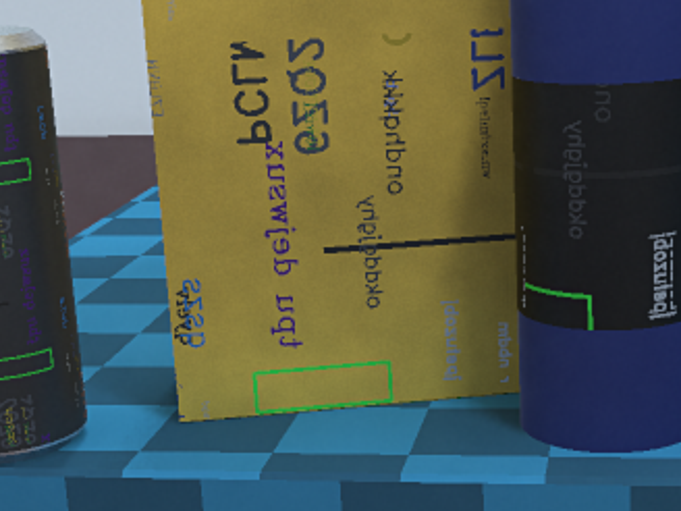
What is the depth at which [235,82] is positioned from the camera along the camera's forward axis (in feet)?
1.631

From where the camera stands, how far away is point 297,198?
0.508 metres

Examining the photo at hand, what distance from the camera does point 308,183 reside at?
0.507 metres

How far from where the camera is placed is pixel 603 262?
1.498 feet

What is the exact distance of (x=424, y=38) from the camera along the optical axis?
0.500 m

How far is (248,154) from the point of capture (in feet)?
1.649

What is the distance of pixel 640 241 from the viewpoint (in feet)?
1.491

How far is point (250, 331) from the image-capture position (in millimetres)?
516

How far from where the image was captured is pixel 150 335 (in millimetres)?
629

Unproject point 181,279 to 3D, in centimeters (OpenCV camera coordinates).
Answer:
(-5.2, 0.8, 51.0)
